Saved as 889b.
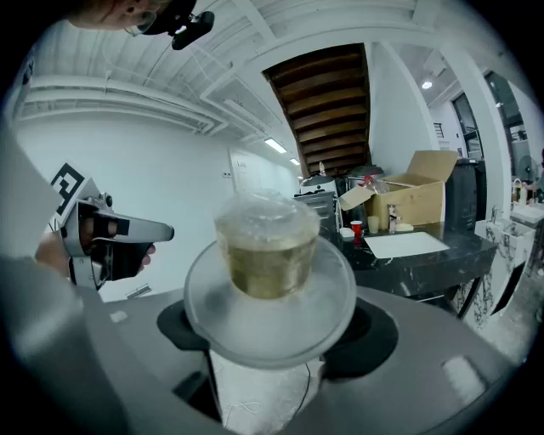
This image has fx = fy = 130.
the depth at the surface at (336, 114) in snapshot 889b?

1.54 m

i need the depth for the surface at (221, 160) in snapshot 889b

2.27 m

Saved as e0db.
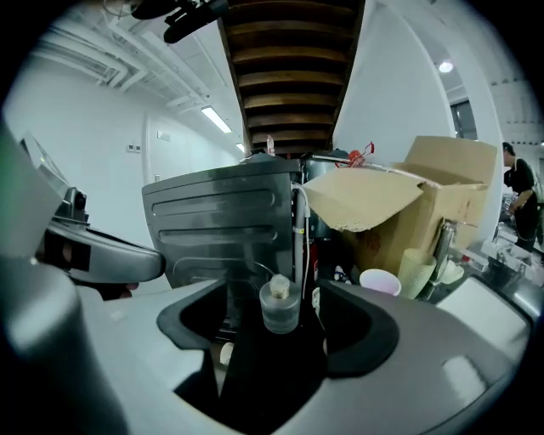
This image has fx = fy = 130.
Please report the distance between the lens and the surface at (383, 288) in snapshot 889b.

0.29 m

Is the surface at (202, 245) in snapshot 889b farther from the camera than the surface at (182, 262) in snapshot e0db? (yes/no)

yes

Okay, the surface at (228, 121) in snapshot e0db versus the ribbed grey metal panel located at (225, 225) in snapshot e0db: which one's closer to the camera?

the ribbed grey metal panel located at (225, 225) in snapshot e0db

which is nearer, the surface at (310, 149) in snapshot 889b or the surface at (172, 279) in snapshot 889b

the surface at (172, 279) in snapshot 889b

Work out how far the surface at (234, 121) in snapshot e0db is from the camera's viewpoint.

2.86 m

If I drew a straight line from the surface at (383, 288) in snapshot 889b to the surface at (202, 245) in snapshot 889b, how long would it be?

2.04 m

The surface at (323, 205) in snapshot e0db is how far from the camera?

0.31 m

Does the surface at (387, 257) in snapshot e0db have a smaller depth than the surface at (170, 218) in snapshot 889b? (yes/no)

yes

